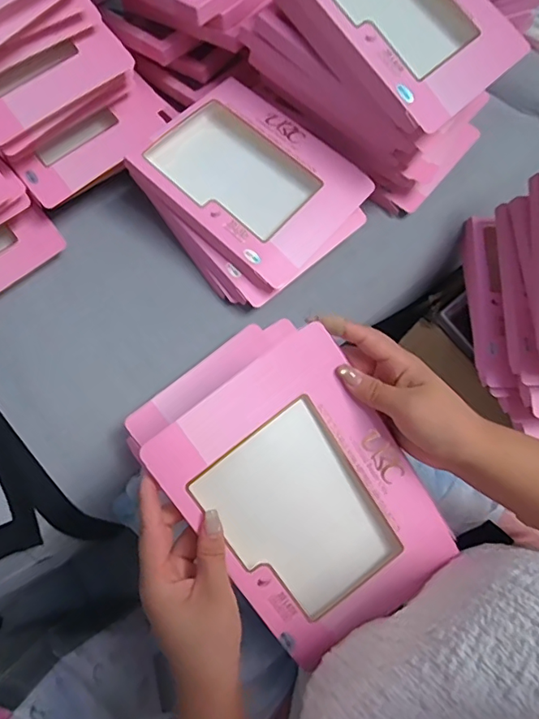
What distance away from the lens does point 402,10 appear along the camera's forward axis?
51.5cm

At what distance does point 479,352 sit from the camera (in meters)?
0.60

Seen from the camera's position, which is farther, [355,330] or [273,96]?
[273,96]

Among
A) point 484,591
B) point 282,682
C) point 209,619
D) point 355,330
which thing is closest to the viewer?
point 484,591

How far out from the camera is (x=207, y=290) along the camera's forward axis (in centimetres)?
54.4

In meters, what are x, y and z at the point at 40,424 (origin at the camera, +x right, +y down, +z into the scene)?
(-0.224, 0.064, 0.496)

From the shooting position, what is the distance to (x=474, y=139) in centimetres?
63.2

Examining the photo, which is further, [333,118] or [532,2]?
[532,2]

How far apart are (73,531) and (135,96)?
46.8 centimetres

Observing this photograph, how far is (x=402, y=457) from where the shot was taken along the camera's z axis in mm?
401

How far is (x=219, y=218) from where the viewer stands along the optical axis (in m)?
0.51

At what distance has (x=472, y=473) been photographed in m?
0.37

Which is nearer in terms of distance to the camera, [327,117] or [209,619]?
[209,619]

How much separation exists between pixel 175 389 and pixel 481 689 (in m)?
0.33

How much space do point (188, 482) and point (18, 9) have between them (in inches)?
16.92

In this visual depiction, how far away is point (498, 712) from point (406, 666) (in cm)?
5.0

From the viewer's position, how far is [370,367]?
394 millimetres

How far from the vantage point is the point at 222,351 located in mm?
496

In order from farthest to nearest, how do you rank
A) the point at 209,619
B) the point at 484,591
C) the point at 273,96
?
the point at 273,96 > the point at 209,619 > the point at 484,591

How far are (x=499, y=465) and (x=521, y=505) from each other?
1.70 inches

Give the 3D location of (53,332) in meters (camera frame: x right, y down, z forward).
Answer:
(-0.224, -0.028, 0.528)

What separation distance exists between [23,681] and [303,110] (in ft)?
2.39

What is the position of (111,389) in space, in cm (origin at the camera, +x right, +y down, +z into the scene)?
(-16.0, 3.0, 51.5)
